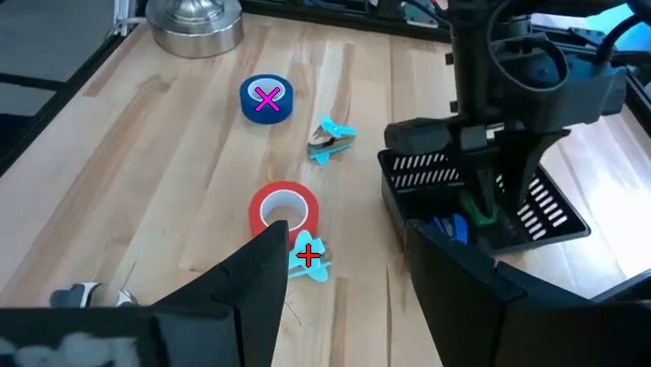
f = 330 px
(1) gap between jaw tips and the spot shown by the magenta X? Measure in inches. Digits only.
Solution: 12
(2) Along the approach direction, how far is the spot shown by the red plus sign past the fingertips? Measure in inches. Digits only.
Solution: 5
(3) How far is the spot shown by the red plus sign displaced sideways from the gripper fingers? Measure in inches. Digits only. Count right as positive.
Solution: -1
